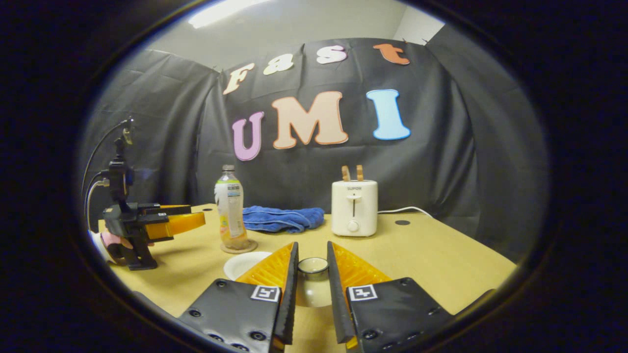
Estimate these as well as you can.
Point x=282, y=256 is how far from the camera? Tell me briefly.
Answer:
The range from the camera to point x=282, y=256 is 4.4 inches.
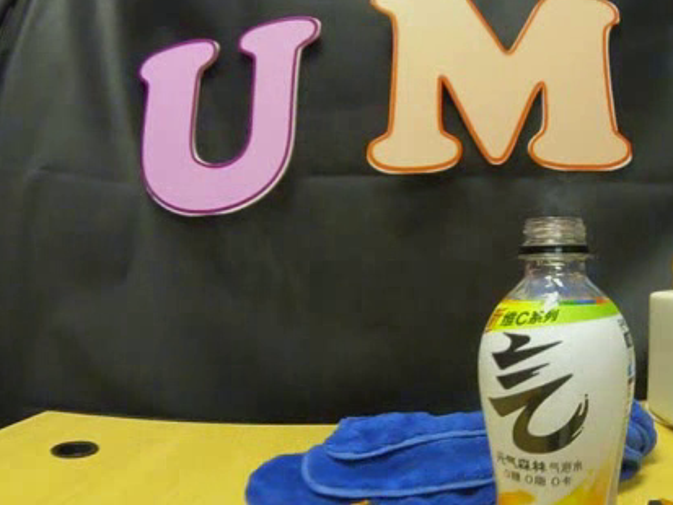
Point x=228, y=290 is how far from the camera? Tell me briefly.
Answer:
The range from the camera to point x=228, y=290 is 22.9 inches.
